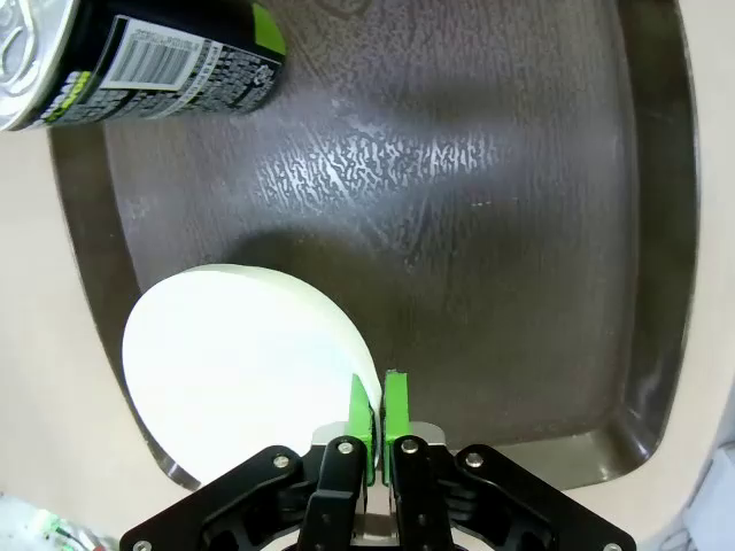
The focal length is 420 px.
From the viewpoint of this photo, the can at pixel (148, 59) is seventy-four millimetres away.
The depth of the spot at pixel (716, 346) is one hundred seventy-six millimetres.
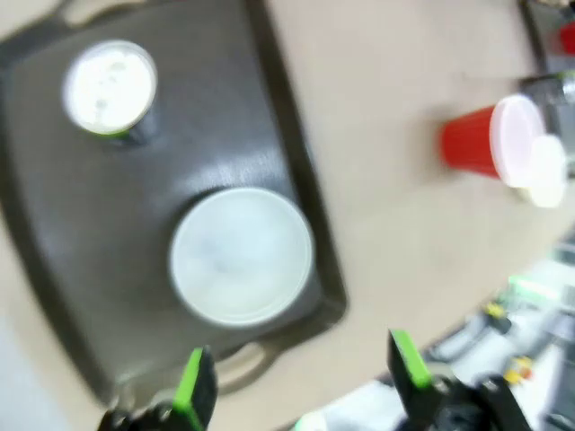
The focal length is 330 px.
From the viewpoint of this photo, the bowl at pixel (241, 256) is two hundred ninety-eight millimetres away.
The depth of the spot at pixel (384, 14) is three hundred twenty-eight millimetres.
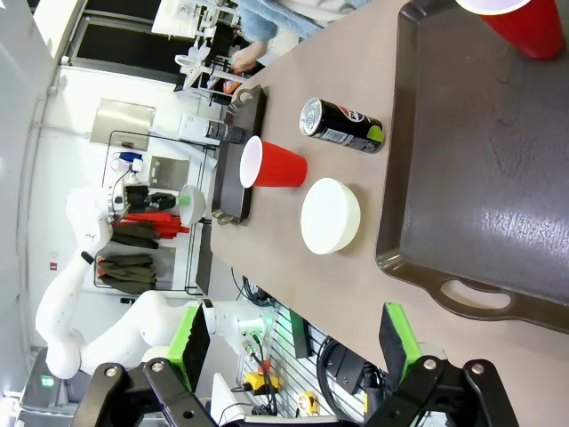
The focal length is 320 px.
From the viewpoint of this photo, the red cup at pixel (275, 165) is five hundred sixty-four millimetres away.
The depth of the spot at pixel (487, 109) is two hundred ninety-two millimetres.
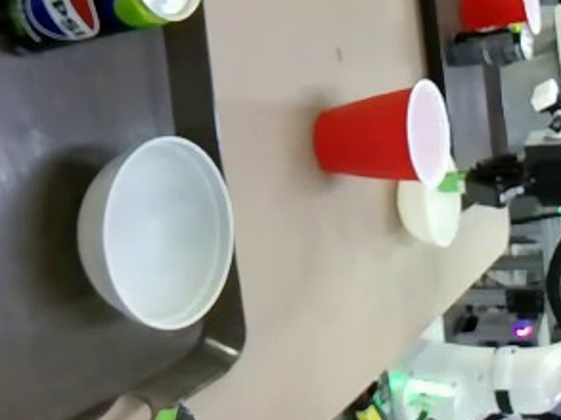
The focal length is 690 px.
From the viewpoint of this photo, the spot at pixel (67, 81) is four hundred thirty millimetres away.
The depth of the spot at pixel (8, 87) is three hundred eighty-eight millimetres.
